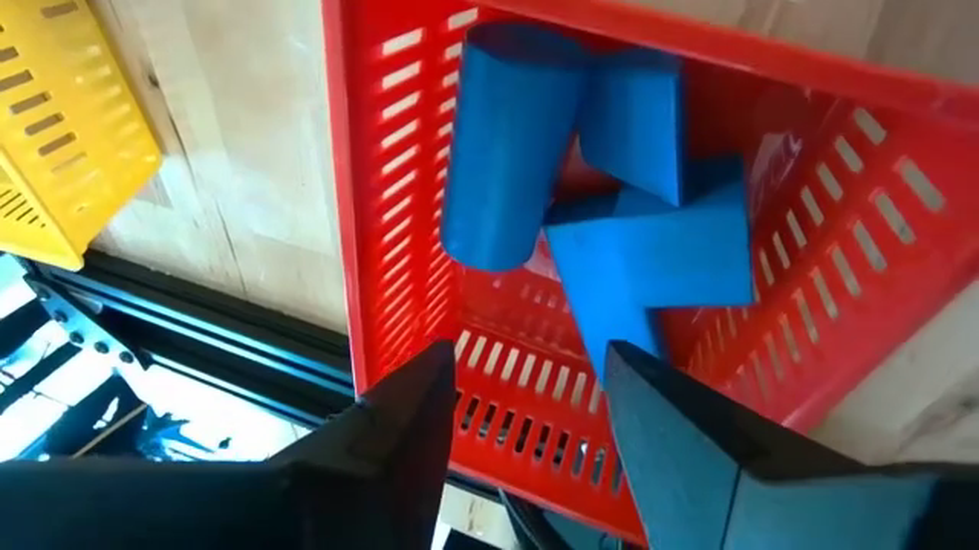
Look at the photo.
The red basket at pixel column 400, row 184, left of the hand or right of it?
left
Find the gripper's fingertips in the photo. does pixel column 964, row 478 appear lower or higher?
In the photo, pixel column 964, row 478 appears lower than the gripper's fingertips.
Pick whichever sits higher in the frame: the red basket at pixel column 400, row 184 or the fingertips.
In the frame, the red basket at pixel column 400, row 184 appears higher than the fingertips.
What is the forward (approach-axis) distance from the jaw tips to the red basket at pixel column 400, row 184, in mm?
29 millimeters more.
